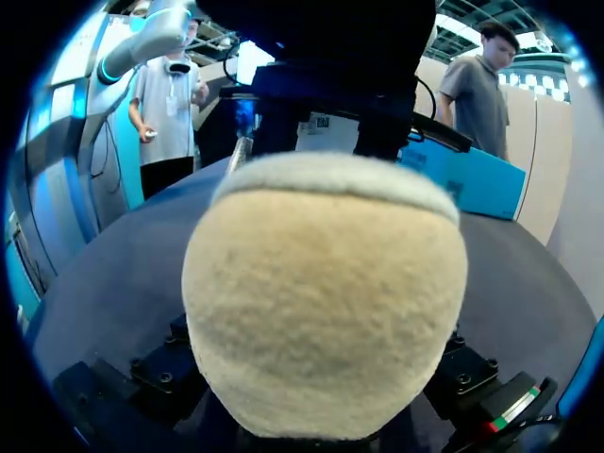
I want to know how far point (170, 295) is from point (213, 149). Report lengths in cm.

Straight line: 196.3 centimeters.

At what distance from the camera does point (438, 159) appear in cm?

Close to 32.3 centimeters.

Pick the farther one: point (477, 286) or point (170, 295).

Point (477, 286) is further.

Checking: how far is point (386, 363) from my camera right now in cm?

It's about 3.7 centimeters away.

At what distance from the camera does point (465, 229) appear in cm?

Roughly 27.4 centimeters from the viewpoint.

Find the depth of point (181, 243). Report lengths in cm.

Roughly 20.9 centimeters.

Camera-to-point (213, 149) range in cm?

166.2 centimeters, roughly.

